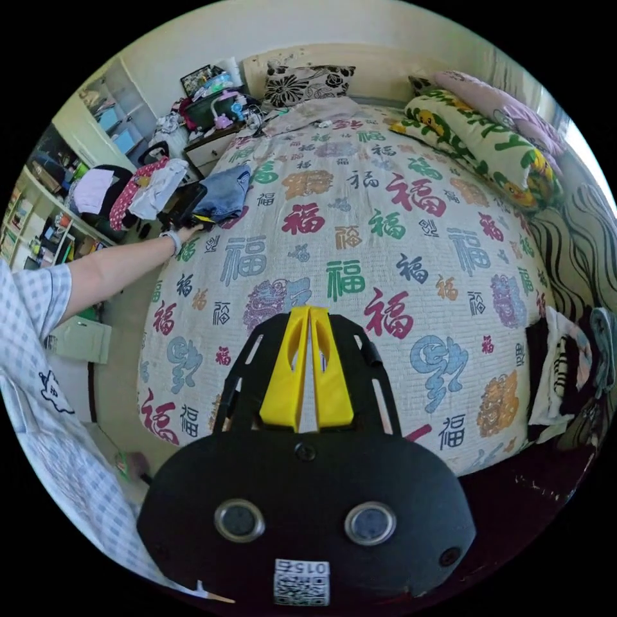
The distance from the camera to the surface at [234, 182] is 522 millimeters.
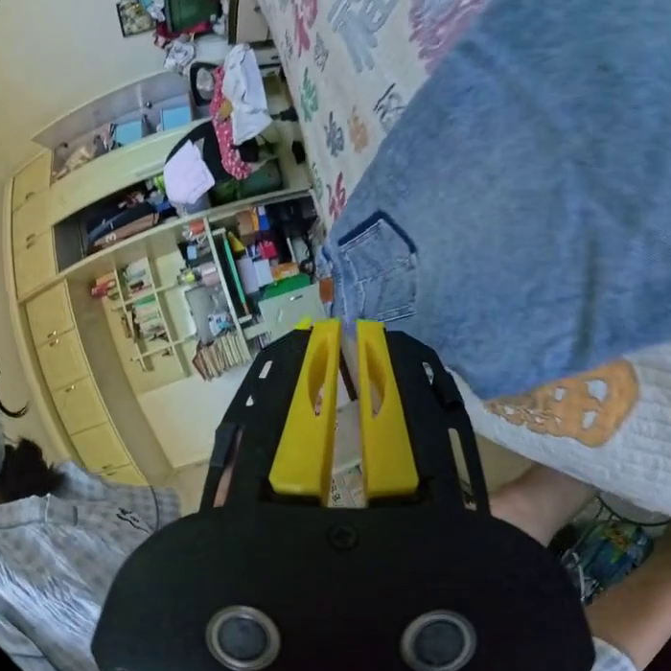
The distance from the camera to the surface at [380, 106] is 246 millimeters.
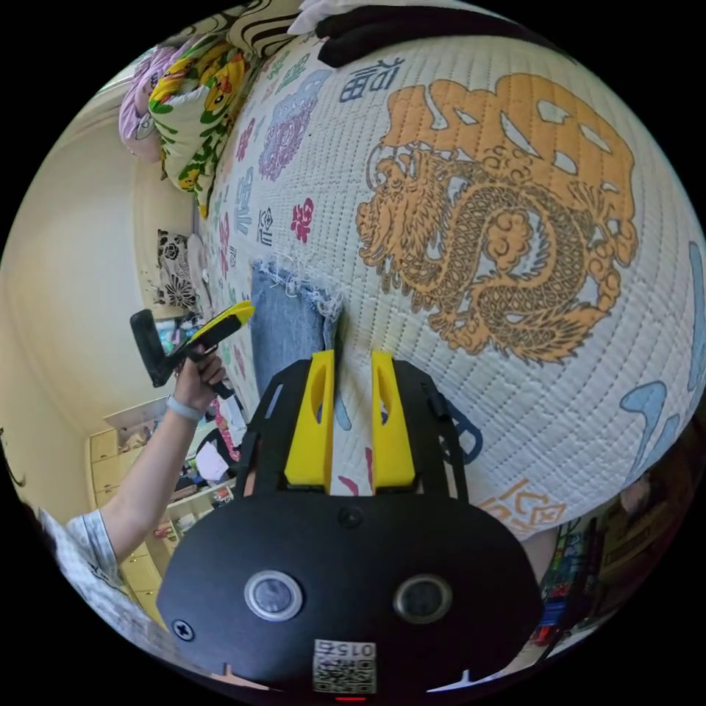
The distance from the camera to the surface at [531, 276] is 69 millimeters.
